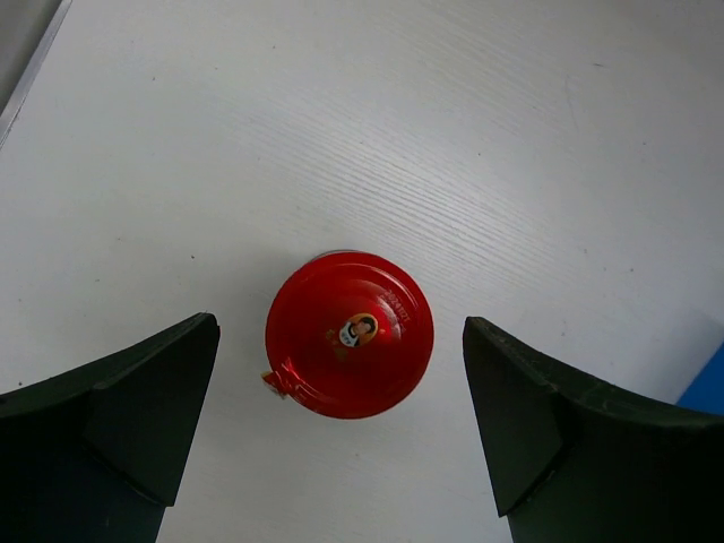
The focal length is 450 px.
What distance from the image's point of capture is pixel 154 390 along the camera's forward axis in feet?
0.352

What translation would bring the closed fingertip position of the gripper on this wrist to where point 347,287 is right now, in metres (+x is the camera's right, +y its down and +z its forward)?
(0.003, -0.012, 0.021)

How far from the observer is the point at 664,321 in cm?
32.0

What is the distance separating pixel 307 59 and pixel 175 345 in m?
0.240

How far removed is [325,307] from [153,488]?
8.4cm

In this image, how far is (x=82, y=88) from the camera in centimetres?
28.8

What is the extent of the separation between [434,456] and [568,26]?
314 mm

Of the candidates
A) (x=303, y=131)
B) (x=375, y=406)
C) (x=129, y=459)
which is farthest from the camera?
(x=303, y=131)

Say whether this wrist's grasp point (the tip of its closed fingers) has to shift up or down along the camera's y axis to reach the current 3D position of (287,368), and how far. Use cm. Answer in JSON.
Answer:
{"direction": "down", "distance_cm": 1.9}

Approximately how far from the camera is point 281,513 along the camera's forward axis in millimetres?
312

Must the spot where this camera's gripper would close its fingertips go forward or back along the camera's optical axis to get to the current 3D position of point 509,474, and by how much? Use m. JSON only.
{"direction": "back", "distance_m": 0.046}

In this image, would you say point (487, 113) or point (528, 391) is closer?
point (528, 391)

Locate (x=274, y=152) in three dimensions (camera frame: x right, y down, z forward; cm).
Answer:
(-5.3, -8.3, 29.7)

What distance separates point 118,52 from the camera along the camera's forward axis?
288 millimetres

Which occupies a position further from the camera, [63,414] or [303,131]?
[303,131]

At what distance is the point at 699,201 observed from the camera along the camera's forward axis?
1.036 ft

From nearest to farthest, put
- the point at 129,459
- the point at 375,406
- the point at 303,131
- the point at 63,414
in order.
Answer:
the point at 63,414 → the point at 129,459 → the point at 375,406 → the point at 303,131

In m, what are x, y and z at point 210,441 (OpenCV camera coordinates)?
(-0.099, 0.115, 0.306)

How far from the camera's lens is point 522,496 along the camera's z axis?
9.5 centimetres

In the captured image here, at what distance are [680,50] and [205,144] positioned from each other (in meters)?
0.335

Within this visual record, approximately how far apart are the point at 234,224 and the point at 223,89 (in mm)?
89

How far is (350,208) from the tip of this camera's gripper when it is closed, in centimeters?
16.5

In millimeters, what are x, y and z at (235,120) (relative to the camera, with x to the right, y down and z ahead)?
(-78, -103, 294)

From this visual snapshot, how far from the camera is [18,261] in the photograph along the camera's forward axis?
0.292m

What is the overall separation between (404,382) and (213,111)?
22.3 cm

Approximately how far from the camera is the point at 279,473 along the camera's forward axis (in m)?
0.310
